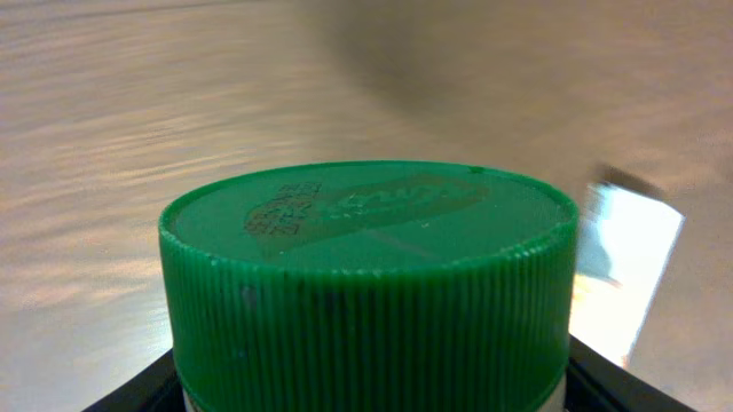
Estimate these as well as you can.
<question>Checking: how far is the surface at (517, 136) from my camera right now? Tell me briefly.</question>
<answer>The camera is 285 mm from the surface at (517, 136).</answer>
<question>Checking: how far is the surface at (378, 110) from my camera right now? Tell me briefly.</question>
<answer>The camera is 275 mm from the surface at (378, 110).</answer>
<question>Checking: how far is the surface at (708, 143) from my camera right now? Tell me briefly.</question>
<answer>The camera is 298 mm from the surface at (708, 143).</answer>
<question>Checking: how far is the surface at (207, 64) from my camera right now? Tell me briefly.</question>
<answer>The camera is 262 mm from the surface at (207, 64).</answer>
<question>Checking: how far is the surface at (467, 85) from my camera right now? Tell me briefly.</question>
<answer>The camera is 278 mm from the surface at (467, 85).</answer>
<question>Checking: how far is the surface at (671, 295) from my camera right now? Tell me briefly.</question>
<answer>The camera is 308 mm from the surface at (671, 295).</answer>
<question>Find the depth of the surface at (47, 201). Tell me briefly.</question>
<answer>That's 262 mm.</answer>
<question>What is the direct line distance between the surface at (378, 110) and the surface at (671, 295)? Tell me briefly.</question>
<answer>My estimate is 289 mm.</answer>
